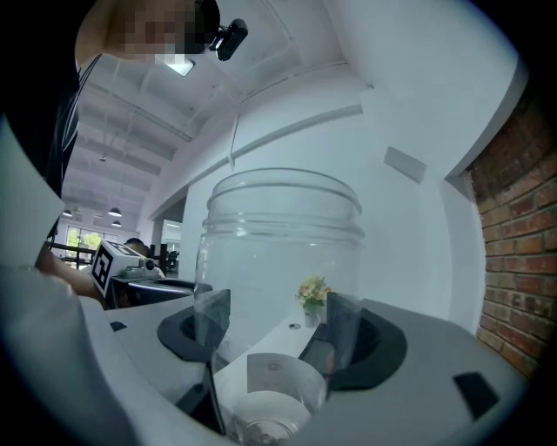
- camera distance the spot at (170, 157) minus the spot at (168, 198) (meters): 0.6
- camera distance the spot at (213, 140) minus the spot at (348, 113) (meters): 0.8
- camera distance the spot at (204, 110) minus the spot at (189, 267) (meters): 0.4
- estimated depth of the spot at (307, 102) (meters): 0.9
- dist the spot at (213, 140) to the spot at (348, 113) (meters): 1.7
- distance between the spot at (168, 198) and the spot at (189, 267) (meters): 1.8
